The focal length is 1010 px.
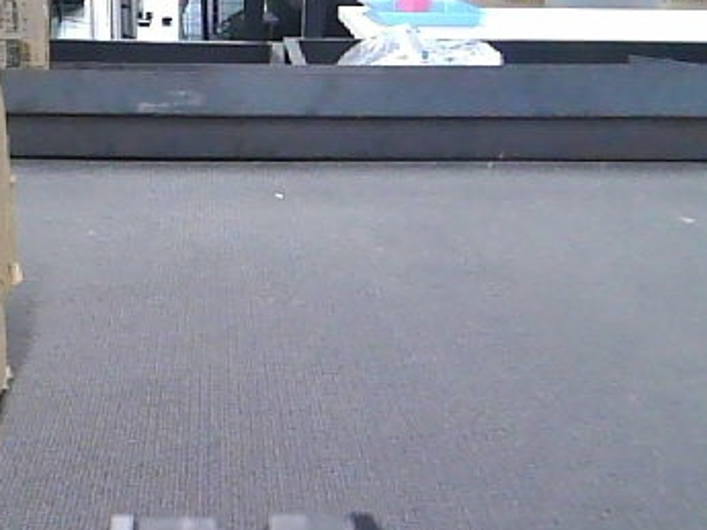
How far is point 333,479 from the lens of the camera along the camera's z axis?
0.422 m

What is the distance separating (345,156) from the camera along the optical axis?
924 mm

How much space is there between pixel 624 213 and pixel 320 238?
239mm

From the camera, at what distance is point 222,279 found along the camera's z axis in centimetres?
63.8

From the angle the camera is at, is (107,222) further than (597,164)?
No

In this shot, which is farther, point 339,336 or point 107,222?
point 107,222

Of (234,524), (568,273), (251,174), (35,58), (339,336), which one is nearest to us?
(234,524)

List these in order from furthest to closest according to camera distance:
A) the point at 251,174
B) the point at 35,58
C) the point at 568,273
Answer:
the point at 35,58 > the point at 251,174 > the point at 568,273

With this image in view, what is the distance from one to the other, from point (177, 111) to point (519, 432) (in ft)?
1.720

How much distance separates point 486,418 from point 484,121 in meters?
0.491

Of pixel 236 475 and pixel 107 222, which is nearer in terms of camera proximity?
pixel 236 475

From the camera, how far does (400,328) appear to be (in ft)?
1.894

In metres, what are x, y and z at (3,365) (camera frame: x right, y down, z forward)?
(-0.168, 0.048, 0.470)

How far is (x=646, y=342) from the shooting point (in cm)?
57.5

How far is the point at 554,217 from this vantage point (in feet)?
2.568

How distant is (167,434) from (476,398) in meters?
0.153

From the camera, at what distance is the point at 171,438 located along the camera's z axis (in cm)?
44.6

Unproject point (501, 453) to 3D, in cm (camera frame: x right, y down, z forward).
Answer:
(6.4, 8.3, 45.2)

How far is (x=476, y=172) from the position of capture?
900 millimetres

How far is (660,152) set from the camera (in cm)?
95.6

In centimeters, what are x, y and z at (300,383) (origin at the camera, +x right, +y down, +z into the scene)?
(-2.6, 6.0, 50.5)

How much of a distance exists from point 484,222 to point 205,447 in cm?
38.5

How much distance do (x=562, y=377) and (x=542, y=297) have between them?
0.112 metres
